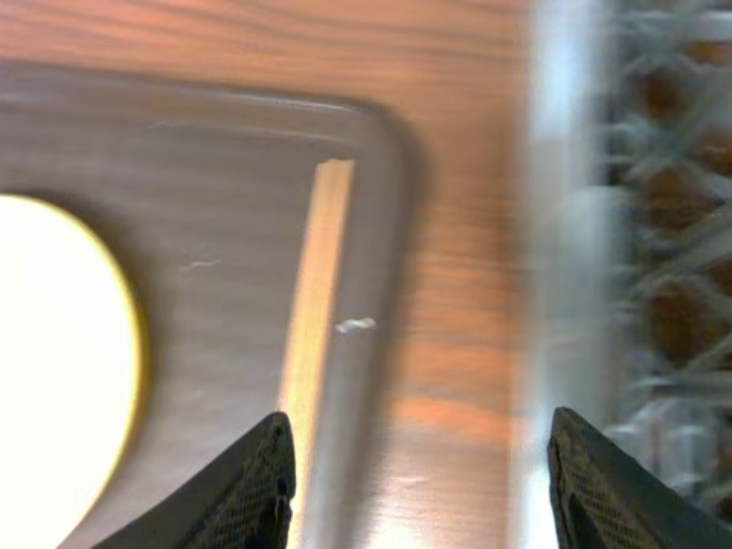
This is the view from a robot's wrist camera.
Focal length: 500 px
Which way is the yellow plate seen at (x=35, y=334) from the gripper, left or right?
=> Relative to the gripper, the yellow plate is on the left.
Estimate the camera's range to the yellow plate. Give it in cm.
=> The distance from the camera to the yellow plate comes out to 23.7cm.
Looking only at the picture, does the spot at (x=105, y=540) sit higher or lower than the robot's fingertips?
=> In the picture, the spot at (x=105, y=540) appears lower than the robot's fingertips.
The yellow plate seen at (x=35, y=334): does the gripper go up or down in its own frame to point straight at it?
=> In the gripper's frame, pointing straight at the yellow plate seen at (x=35, y=334) requires the gripper to move down.
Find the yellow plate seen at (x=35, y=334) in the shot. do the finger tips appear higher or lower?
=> In the shot, the finger tips appear lower than the yellow plate seen at (x=35, y=334).
